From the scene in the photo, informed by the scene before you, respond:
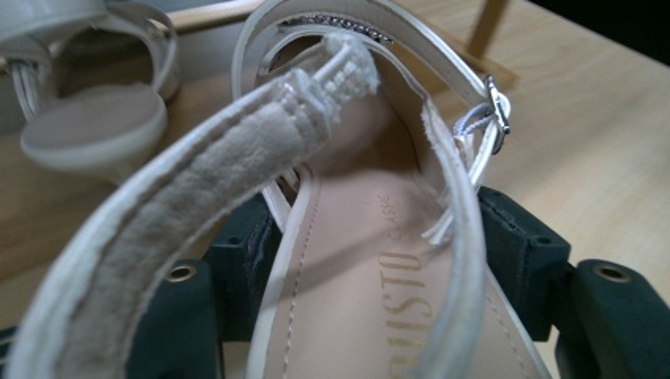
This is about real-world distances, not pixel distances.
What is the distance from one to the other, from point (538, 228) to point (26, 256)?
218 millimetres

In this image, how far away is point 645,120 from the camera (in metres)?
0.28

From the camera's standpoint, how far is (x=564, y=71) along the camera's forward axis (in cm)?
32.1

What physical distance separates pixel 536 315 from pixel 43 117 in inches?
7.04

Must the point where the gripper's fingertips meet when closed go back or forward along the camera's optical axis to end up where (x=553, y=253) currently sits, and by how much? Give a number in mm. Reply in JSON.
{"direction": "back", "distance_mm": 38}

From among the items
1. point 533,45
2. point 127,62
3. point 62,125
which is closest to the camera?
point 62,125

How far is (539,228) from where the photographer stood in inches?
3.21

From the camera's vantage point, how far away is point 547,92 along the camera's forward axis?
29.7 cm

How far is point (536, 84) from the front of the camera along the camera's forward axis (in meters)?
0.30

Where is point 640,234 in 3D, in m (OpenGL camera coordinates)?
(0.188, -0.028, -0.208)

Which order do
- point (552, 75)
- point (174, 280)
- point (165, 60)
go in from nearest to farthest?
point (174, 280) → point (165, 60) → point (552, 75)

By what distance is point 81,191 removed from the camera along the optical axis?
7.57 inches

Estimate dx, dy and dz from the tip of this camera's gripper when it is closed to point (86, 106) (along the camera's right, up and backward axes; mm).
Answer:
(-113, 41, -28)

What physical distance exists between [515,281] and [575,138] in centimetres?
24.1

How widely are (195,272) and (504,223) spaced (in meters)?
0.07

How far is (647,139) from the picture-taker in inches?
10.51

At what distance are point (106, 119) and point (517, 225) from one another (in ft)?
0.48

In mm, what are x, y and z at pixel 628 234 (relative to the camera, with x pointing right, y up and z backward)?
(180, -28, -207)

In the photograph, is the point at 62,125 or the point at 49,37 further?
the point at 49,37

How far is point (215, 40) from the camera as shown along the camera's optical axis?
0.30 m

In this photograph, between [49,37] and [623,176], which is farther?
[623,176]

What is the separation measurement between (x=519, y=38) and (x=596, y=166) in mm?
182

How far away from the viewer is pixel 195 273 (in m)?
0.07

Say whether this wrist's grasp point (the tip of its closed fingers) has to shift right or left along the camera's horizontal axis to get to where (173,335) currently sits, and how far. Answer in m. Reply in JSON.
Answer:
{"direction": "left", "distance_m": 0.037}

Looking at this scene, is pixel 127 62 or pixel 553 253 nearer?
pixel 553 253

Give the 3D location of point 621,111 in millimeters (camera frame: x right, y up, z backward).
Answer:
(245, 66, -288)

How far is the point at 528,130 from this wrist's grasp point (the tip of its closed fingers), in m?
0.21
